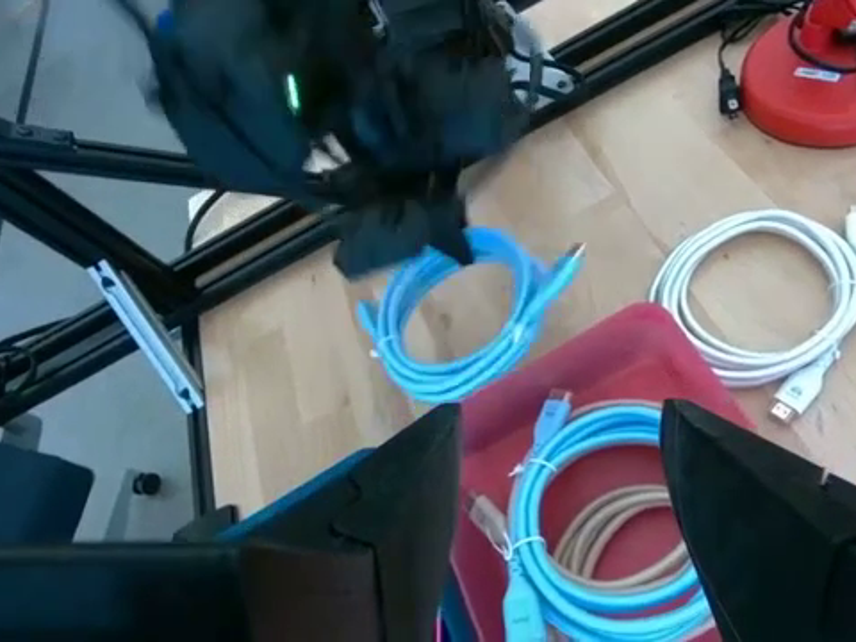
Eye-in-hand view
How far is the red tray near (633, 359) laterally from where the fingertips are? Tell me briefly.
Estimate: 8.1 cm right.
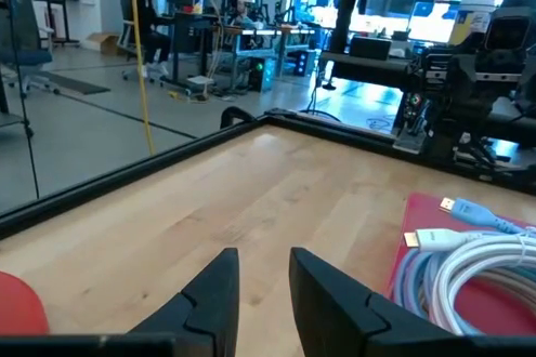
How far is the red tray near (488, 307) laterally from where the fingertips are? Tell me briefly.
Estimate: 23.2 cm right.
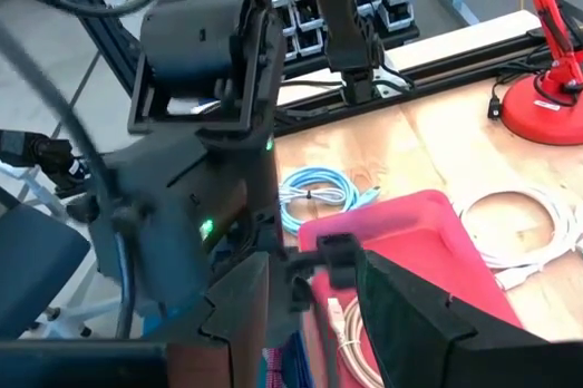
How far is the red tray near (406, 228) laterally from where the fingertips are? Tell me briefly.
Estimate: 16.4 cm right.
